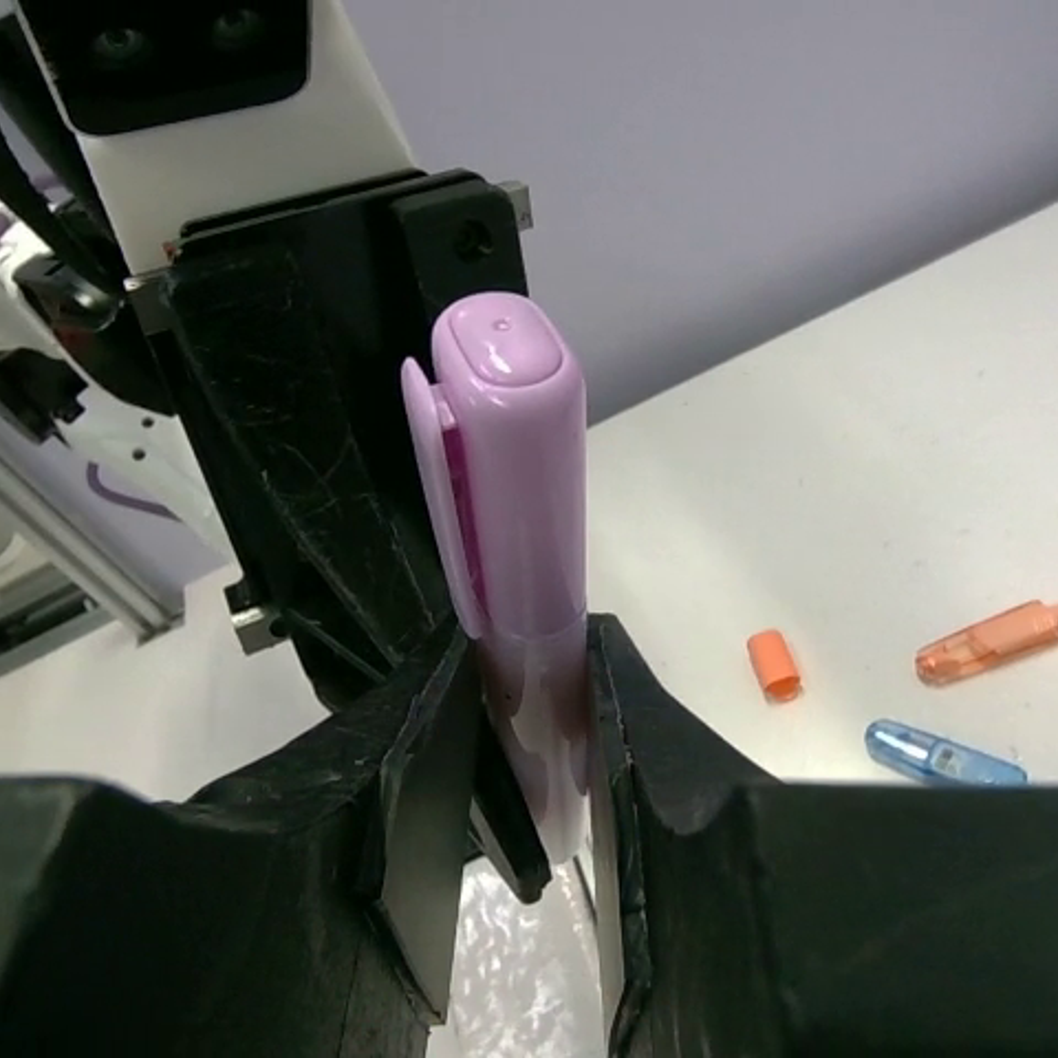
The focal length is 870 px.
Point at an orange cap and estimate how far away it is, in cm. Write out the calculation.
Location: (770, 651)
Opposite edges: (761, 634), (787, 699)
Apparent size = √((787 - 761)² + (699 - 634)²) = 70 px
True size ≈ 4.4 cm
Distance = focal length × true size / apparent size = 870 × 4.4 / 70 = 54.7 cm
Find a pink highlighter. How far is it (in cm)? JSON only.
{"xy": [499, 428], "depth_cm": 9.4}
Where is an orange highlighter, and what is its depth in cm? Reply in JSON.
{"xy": [1028, 627], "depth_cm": 50.5}
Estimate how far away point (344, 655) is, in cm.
18.7
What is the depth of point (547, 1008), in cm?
46.1
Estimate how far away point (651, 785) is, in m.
0.077
